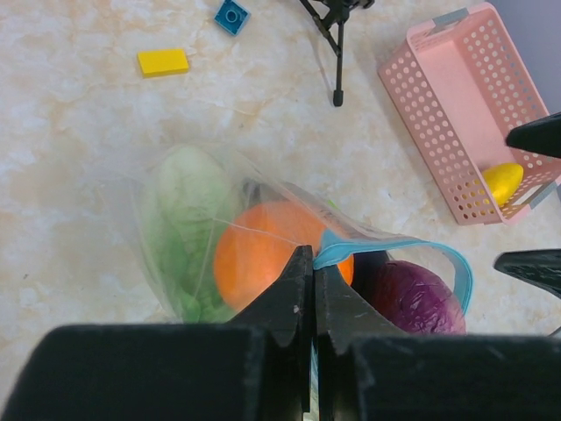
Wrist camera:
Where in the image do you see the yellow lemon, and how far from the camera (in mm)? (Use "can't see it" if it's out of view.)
(502,181), 527 mm
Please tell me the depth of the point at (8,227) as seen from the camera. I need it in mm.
That's 364 mm.
